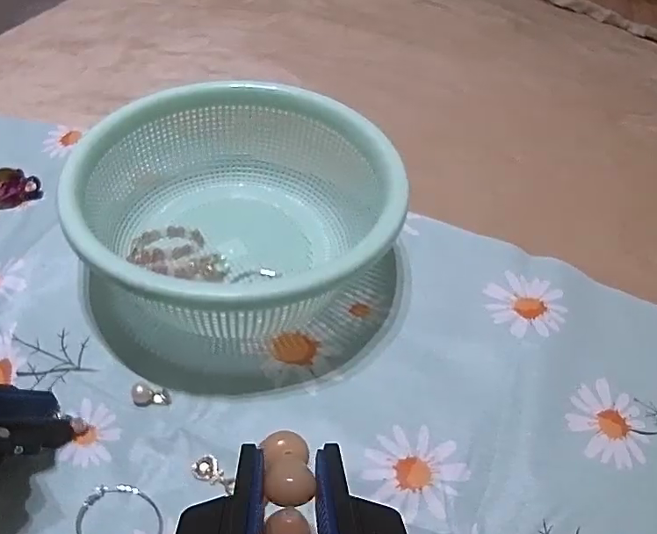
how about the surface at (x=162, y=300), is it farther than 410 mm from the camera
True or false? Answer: false
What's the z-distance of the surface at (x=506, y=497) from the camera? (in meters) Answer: 0.250
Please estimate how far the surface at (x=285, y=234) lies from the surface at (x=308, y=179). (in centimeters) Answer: 5.0
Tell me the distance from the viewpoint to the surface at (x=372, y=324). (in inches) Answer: 13.0
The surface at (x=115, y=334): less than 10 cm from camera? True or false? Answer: false
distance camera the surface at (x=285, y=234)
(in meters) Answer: 0.381
